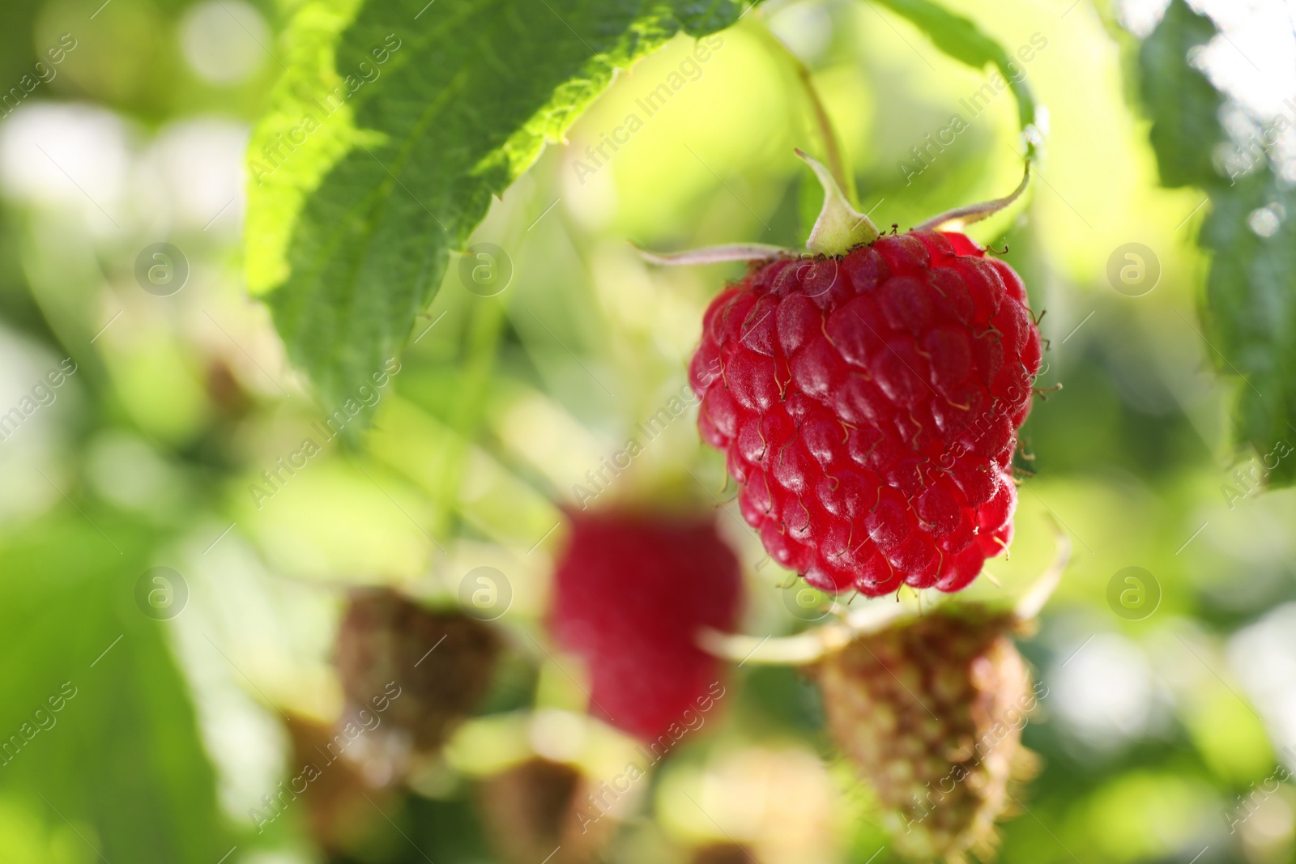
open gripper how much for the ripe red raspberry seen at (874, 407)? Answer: Somewhere near 2.0cm.
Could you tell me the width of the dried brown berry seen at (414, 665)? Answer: Somewhere near 1.4cm.
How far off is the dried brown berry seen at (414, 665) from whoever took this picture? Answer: It's 12.0cm away.
